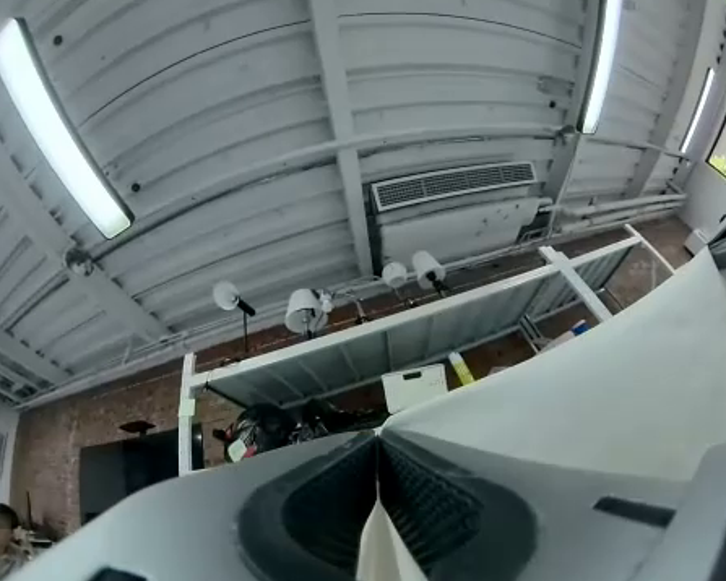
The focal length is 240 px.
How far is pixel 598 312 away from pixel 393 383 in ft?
3.366

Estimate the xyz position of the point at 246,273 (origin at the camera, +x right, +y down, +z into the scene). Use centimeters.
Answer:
(-92.7, -14.5, 186.3)

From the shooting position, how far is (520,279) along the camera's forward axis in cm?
105.3

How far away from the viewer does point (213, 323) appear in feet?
5.836

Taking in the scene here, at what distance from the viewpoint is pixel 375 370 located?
1391mm

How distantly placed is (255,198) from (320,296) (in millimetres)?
850

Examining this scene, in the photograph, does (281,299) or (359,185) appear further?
(281,299)

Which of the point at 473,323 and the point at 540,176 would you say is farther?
the point at 540,176

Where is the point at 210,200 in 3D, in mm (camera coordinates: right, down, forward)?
(-952, -576, 1379)

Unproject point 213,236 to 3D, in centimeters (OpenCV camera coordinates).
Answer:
(-102.7, -38.8, 155.3)

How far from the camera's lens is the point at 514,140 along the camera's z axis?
156.4cm

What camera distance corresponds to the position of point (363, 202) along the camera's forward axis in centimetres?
149.3

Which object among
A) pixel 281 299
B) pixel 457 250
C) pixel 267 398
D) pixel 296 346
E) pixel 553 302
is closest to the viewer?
pixel 296 346

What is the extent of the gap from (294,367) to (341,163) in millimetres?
1099

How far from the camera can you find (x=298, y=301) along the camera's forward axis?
1.194 metres

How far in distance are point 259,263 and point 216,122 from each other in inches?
40.05

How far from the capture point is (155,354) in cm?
165.1

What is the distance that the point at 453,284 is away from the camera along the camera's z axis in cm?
191.0

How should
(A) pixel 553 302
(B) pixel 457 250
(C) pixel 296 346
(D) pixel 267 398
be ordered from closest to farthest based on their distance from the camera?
(C) pixel 296 346 < (D) pixel 267 398 < (A) pixel 553 302 < (B) pixel 457 250

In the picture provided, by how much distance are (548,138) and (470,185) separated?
102.9 cm

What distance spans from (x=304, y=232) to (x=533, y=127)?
174.1 centimetres

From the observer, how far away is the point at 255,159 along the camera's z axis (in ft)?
4.286

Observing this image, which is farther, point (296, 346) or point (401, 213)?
point (401, 213)
